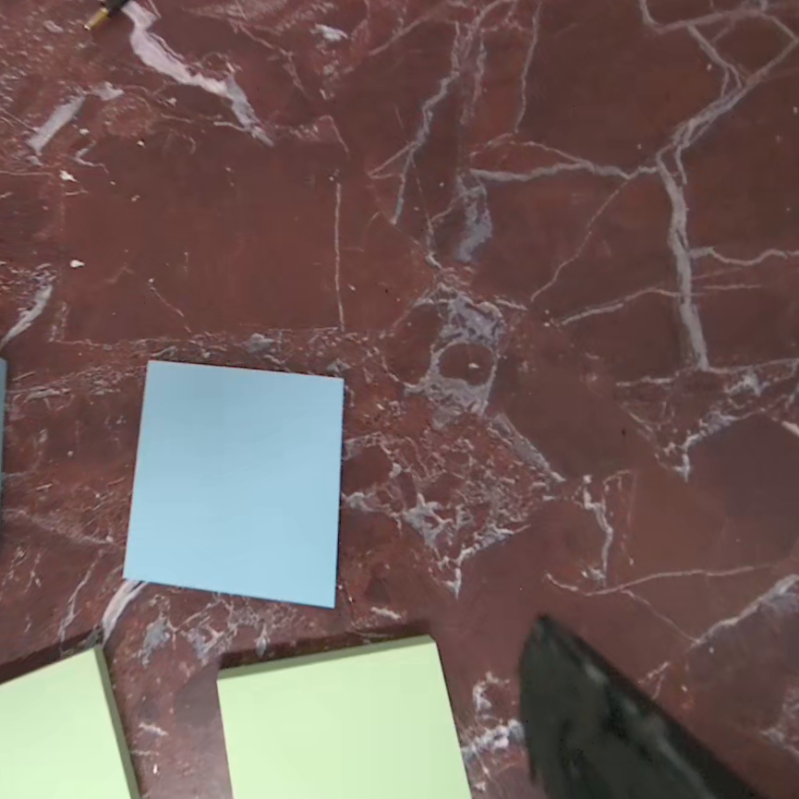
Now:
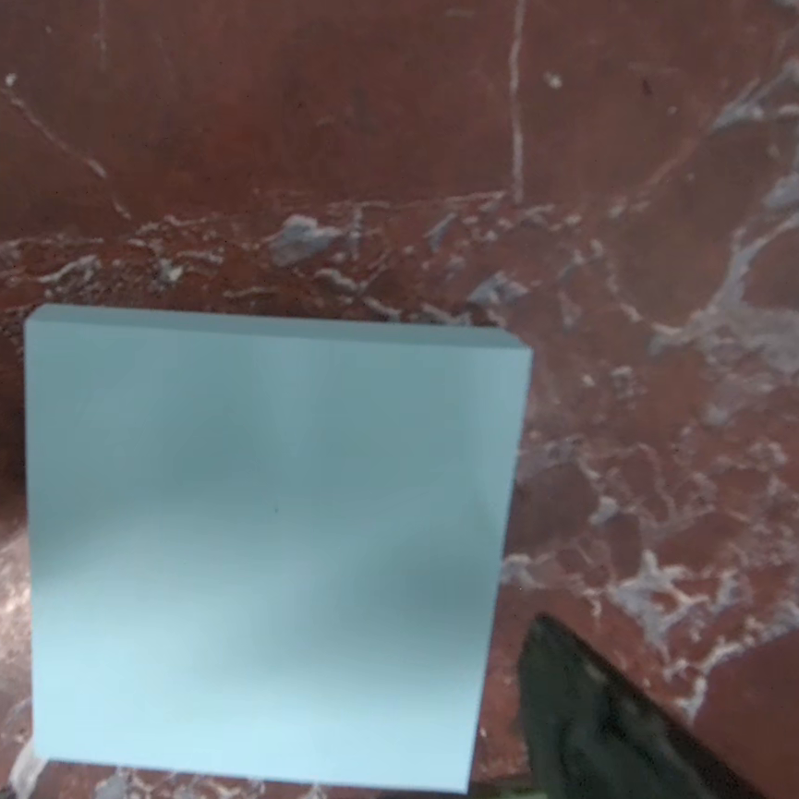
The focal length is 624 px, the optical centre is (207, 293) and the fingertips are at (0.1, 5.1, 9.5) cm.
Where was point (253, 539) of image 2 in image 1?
[231, 458]
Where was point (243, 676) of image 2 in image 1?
[225, 531]
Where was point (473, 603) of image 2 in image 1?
[322, 502]
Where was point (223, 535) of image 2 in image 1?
[219, 456]
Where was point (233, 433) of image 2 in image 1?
[226, 408]
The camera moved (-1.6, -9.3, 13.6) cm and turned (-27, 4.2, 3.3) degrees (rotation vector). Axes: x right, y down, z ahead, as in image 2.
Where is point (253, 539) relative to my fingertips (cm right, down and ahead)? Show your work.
In image 1: (231, 458)
Lens distortion: small
With the camera's turn undone = (231, 458) rotated by (27, -4.2, -3.3) degrees = (185, 158)
Parallax in y = 158 - 539 = -381 px
Pixels from centre = 158 - 293 = -135 px
Depth = (focal length × move down - pixels from centre × move ahead) / parallax = (624 × (-9.3) - (-135) × 13.6) / (-381) = (-5803.2 - (-1836)) / (-381) = -3967.2 / (-381) = 10.4 cm
Right of the camera ≈ 0.8 cm
Down from the camera ≈ 3.8 cm
From the fingertips = (right, down, depth) - fingertips = (0.8, 3.8, 10.4) - (0.1, 5.1, 9.5) = (0.7, -1.3, 0.9) cm
Would closing now pinch that exact spot? maybe
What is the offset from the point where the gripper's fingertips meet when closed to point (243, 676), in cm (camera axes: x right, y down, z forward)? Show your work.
In image 1: (225, 531)
Lens distortion: small
With the camera's turn undone = (225, 531) rotated by (27, -4.2, -3.3) degrees = (183, 226)
Parallax in y = 226 - 676 = -450 px
Pixels from centre = 226 - 293 = -67 px
Depth = (focal length × move down - pixels from centre × move ahead) / parallax = (624 × (-9.3) - (-67) × 13.6) / (-450) = (-5803.2 - (-911.2)) / (-450) = -4892 / (-450) = 10.9 cm
Right of the camera ≈ 0.6 cm
Down from the camera ≈ 6.3 cm
From the fingertips = (right, down, depth) - fingertips = (0.6, 6.3, 10.9) - (0.1, 5.1, 9.5) = (0.5, 1.2, 1.4) cm
Would closing now pinch that exact spot? maybe
